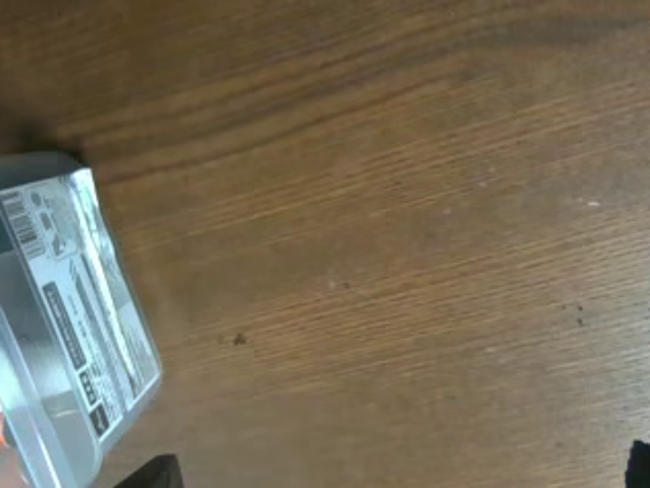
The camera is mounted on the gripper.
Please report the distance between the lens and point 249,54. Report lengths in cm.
I'd estimate 25.9 centimetres.
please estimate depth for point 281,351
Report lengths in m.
Approximately 0.287 metres.
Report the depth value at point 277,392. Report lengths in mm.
292 millimetres.
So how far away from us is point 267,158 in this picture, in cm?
I'd estimate 26.7 centimetres.
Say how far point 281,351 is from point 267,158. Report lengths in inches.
Roughly 3.2 inches.
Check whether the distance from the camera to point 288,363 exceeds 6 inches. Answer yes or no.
yes
